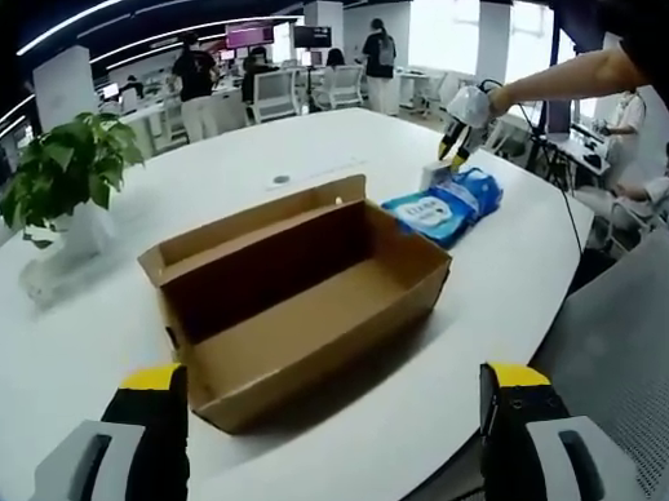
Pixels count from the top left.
Query: Point (180, 156) vs the shoe box @ (300, 296), which is nearer the lens?
Result: the shoe box @ (300, 296)
Query: the depth at point (320, 120)?
Result: about 41.2 inches
Query: Distance from point (450, 346) to the shoe box @ (300, 296)?
Result: about 8.0 inches
Query: Point (492, 434) nearer to the lens than point (495, 344)?
Result: yes
Query: Can you tell if point (283, 311) is closer to the camera than point (450, 346)?
Result: no
Query: the depth at point (470, 335)?
Result: about 11.9 inches
